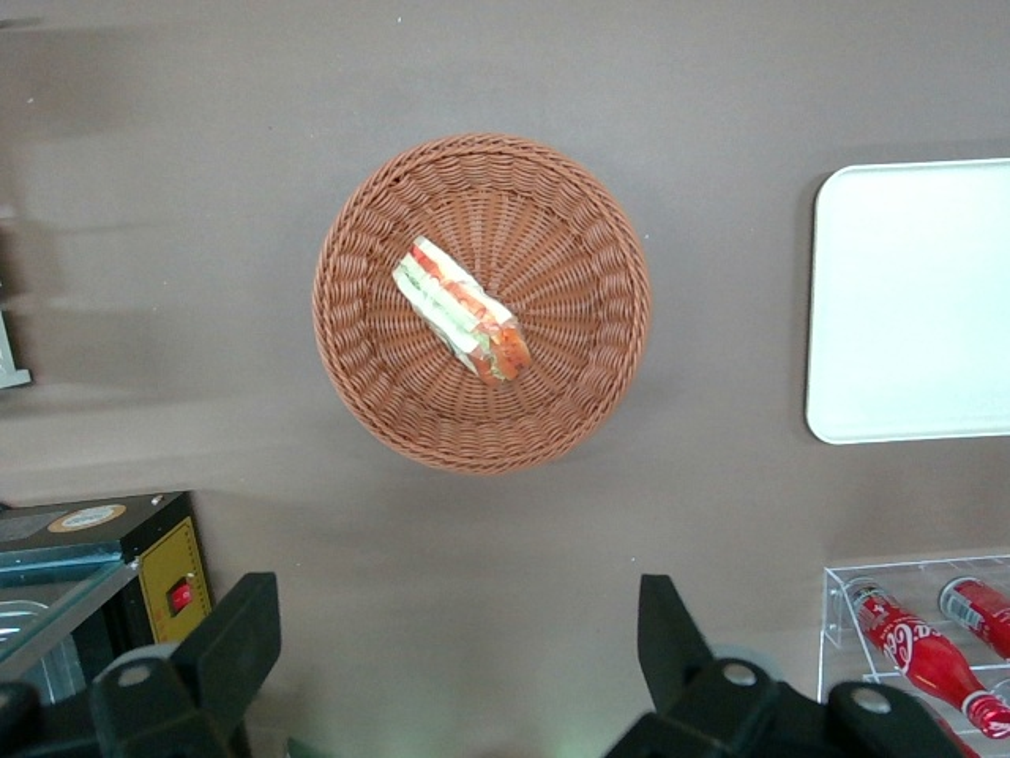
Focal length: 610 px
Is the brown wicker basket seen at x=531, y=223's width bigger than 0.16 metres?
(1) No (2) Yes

(2) Yes

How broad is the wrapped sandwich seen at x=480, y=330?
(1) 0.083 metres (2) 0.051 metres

(2) 0.051 metres

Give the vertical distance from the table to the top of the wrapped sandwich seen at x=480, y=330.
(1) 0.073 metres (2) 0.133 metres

(2) 0.133 metres

